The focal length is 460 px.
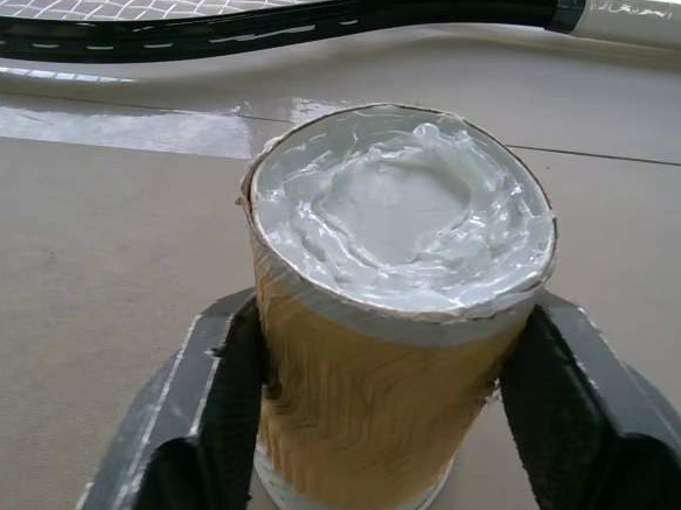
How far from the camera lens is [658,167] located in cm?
19.7

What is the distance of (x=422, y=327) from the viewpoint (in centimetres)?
6.5

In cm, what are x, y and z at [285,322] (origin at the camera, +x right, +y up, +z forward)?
(-0.9, -1.1, 7.4)

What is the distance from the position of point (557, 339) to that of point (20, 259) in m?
0.152

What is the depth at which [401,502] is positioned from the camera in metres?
0.097

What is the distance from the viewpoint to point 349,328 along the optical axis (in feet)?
0.224

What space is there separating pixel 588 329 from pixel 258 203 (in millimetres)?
57

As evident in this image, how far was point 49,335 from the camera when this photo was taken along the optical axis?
0.126 meters

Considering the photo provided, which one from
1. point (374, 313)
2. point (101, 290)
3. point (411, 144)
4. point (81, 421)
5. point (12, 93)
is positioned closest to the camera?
point (374, 313)

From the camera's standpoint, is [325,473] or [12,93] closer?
[325,473]

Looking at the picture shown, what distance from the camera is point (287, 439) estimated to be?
90 millimetres

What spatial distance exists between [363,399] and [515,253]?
3.4 cm

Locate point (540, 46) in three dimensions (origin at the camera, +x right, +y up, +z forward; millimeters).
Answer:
(116, 121, 263)

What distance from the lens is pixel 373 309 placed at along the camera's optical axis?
65mm

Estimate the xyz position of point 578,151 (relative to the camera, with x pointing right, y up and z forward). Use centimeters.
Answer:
(10.5, 4.6, 20.2)

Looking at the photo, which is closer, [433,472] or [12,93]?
[433,472]

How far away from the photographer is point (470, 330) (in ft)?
0.223

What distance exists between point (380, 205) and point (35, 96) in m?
0.201

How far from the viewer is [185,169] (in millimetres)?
177

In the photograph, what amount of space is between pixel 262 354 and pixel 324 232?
28mm

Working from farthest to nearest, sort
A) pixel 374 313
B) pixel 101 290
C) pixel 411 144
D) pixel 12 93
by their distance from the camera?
pixel 12 93, pixel 101 290, pixel 411 144, pixel 374 313

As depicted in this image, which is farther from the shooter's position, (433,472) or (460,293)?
(433,472)

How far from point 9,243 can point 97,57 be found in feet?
0.336
